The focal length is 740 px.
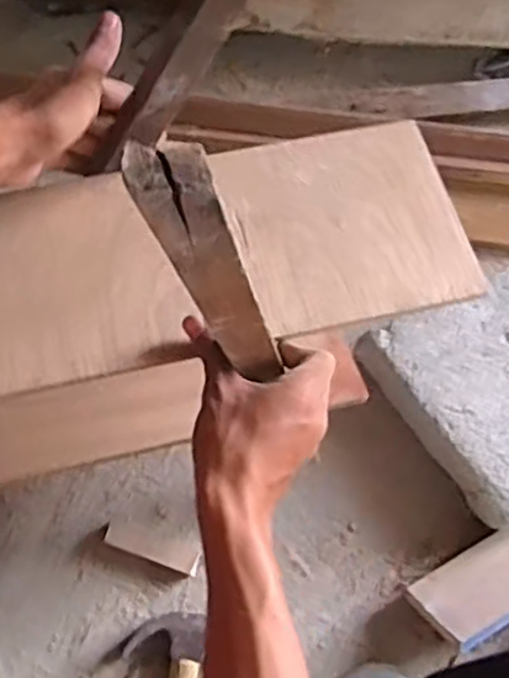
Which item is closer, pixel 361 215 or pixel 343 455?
pixel 361 215

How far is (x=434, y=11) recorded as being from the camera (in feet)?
3.438

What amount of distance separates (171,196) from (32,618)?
0.619 metres

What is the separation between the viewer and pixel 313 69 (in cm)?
105.7

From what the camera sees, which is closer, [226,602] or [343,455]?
[226,602]

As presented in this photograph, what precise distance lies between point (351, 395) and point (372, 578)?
0.741 feet

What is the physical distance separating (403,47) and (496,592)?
733 millimetres

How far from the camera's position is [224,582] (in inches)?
16.01

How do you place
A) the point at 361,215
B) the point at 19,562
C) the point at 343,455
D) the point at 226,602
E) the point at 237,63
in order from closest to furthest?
1. the point at 226,602
2. the point at 361,215
3. the point at 19,562
4. the point at 343,455
5. the point at 237,63

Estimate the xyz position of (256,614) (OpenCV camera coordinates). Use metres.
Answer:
(0.000, 0.146, 0.391)

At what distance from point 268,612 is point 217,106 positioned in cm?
69.6

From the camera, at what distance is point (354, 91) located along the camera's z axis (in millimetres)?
1046

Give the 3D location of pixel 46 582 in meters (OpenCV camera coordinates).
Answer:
(-0.226, 0.262, 0.770)

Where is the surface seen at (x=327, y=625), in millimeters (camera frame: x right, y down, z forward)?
(72, 302, 790)

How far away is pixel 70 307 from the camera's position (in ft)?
1.651

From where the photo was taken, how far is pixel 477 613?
2.464 feet

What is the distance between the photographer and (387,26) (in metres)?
1.042

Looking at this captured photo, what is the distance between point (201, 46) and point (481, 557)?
598mm

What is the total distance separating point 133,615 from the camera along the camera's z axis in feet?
2.518

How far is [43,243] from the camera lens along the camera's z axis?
519 mm

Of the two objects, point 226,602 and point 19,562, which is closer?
point 226,602

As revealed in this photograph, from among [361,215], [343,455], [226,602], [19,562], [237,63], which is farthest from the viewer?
[237,63]

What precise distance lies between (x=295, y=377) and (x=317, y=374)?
0.015 m
